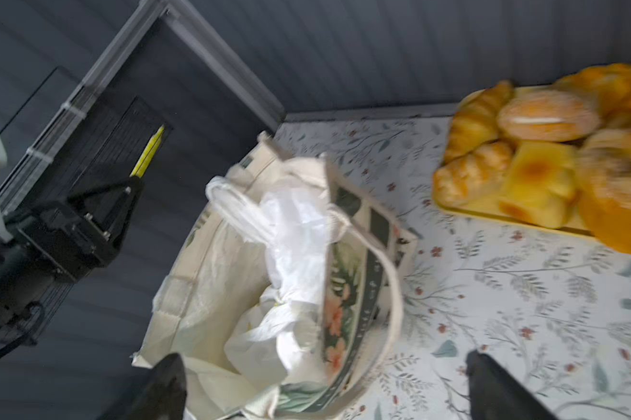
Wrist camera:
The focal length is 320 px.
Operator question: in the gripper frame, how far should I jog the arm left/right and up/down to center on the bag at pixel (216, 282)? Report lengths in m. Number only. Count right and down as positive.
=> -0.138, 0.193
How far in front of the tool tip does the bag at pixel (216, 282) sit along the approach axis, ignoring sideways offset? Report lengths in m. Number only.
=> 0.252
